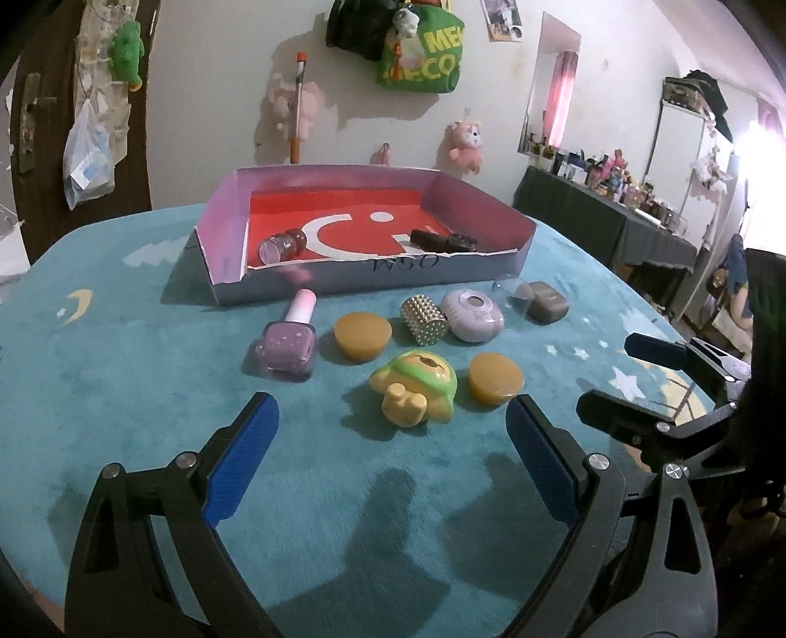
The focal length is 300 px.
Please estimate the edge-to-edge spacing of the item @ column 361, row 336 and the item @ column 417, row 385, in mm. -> 27
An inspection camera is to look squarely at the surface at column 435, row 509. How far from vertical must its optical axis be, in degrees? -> 0
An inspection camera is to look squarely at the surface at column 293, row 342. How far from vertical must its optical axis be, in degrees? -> 4
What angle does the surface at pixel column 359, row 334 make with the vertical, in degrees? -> 86
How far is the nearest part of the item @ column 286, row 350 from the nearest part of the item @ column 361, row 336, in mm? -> 13
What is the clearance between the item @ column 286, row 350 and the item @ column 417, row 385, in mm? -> 37
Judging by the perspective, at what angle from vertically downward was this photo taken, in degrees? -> 52
